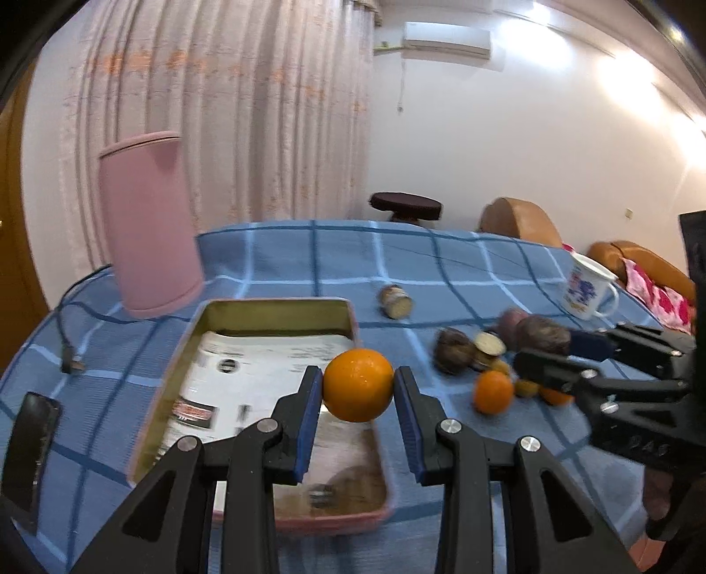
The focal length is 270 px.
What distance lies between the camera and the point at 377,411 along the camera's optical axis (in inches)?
4.53

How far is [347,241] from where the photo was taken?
0.430 m

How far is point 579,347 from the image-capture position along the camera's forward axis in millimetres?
131

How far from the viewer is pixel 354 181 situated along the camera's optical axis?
2.268 meters

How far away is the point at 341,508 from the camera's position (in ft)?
0.442

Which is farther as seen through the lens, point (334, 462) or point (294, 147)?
point (294, 147)

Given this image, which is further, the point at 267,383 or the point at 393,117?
the point at 393,117

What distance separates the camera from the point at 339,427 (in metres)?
0.191

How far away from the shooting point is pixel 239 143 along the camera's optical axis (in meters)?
1.026

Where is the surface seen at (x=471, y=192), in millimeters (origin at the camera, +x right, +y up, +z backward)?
(1126, 1083, -2301)

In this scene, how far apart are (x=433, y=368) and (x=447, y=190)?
2.539 m

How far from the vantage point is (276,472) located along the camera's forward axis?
0.063 m

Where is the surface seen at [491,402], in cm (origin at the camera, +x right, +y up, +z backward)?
(11.3, -8.1, -19.5)

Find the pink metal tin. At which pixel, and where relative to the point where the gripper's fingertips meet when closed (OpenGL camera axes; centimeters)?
[283,308], offset (-7.1, 3.1, -12.9)

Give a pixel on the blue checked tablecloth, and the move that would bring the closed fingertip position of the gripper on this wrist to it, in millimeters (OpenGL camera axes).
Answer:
[441, 264], offset (147, 103, -313)

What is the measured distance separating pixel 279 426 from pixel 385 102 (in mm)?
2789

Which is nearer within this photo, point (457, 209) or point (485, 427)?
point (485, 427)

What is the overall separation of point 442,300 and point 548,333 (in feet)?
0.807

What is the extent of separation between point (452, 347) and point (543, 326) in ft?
0.380
